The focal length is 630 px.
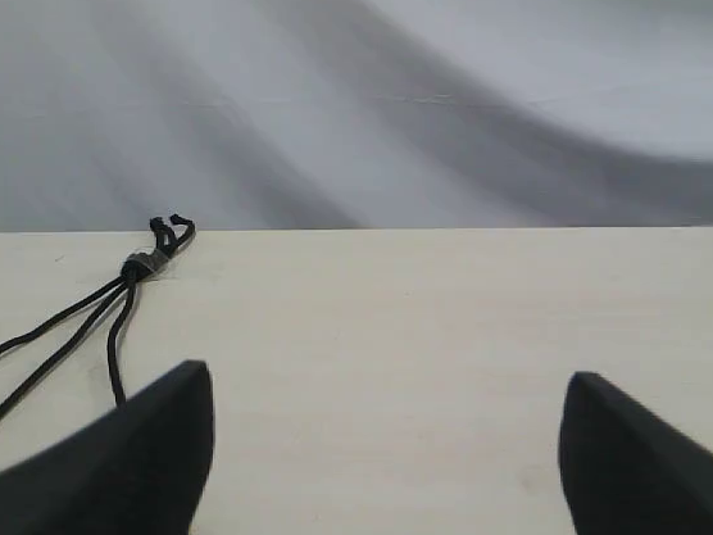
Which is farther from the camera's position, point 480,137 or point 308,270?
point 480,137

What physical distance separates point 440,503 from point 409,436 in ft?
0.192

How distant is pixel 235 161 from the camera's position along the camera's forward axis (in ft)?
3.418

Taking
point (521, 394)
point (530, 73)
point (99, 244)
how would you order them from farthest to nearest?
point (530, 73), point (99, 244), point (521, 394)

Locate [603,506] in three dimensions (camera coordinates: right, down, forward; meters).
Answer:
(0.039, 0.038, 0.101)

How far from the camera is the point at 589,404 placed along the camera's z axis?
0.347ft

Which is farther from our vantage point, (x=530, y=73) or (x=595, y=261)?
(x=530, y=73)

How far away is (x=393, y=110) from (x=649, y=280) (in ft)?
1.647

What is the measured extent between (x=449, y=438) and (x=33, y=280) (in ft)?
1.580

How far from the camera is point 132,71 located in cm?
99.1

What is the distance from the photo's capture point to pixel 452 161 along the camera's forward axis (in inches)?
38.88

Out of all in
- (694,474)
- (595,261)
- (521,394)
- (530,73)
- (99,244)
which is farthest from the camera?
(530,73)

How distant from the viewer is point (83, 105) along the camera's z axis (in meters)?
1.034

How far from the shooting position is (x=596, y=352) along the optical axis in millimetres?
490

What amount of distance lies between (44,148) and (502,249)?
82.2cm

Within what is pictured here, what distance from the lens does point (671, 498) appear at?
80 mm

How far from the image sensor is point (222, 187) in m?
1.070

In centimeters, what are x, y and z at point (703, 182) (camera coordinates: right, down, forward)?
(51.8, -12.7, 93.7)

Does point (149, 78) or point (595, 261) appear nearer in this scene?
point (595, 261)

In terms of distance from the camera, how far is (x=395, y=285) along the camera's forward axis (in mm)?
606

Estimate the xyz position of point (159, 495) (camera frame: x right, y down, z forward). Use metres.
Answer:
(-0.029, 0.034, 0.097)

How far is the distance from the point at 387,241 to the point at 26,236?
445 mm

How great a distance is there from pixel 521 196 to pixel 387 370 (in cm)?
59.9
